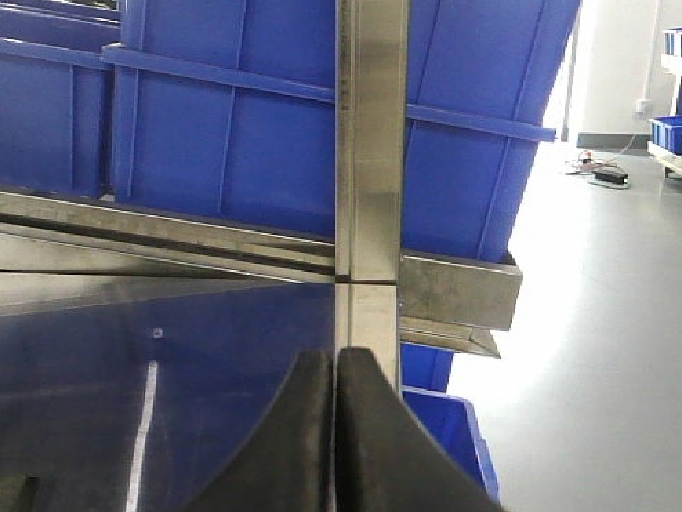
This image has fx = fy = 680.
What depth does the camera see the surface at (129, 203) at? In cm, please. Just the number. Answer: 76.7
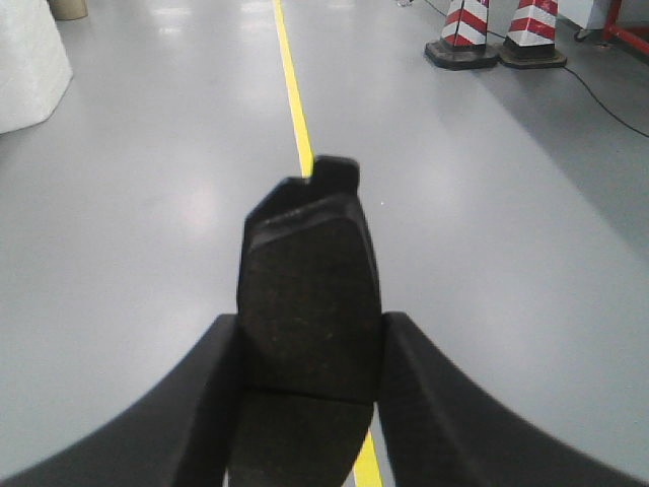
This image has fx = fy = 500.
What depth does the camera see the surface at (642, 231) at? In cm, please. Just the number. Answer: 168.5
